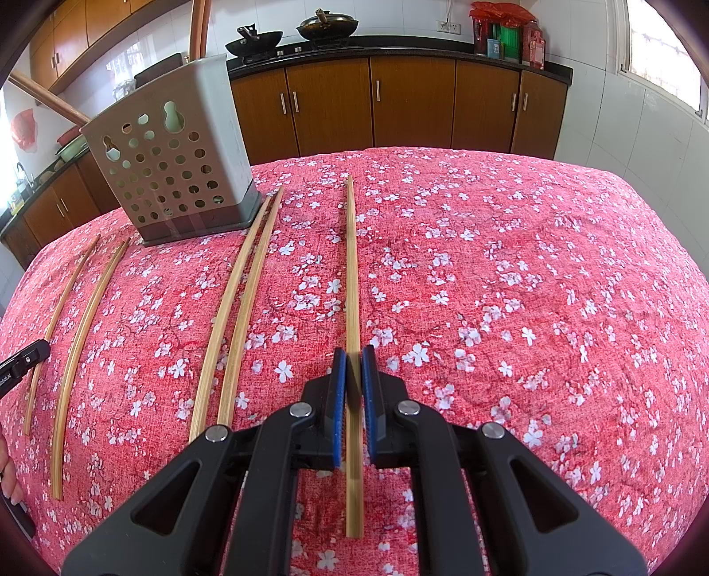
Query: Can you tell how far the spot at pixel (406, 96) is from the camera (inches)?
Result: ~41.3 inches
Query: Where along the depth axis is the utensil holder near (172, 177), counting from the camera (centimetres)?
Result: ~16.6 centimetres
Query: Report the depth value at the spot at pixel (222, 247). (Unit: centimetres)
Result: ~19.7 centimetres
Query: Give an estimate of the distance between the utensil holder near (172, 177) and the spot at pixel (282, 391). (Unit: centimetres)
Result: ~17.9 centimetres
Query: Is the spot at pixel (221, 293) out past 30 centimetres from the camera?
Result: no
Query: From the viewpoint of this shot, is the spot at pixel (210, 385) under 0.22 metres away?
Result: yes
